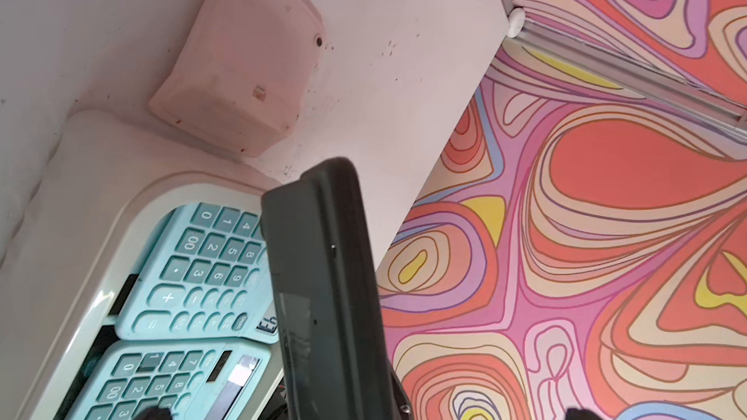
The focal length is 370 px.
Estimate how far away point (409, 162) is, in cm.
67.3
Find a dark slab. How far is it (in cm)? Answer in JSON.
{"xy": [330, 324], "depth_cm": 12.5}
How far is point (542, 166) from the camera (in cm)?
73.9
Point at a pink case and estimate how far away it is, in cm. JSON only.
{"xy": [238, 47], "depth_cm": 29.4}
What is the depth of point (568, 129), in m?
0.72
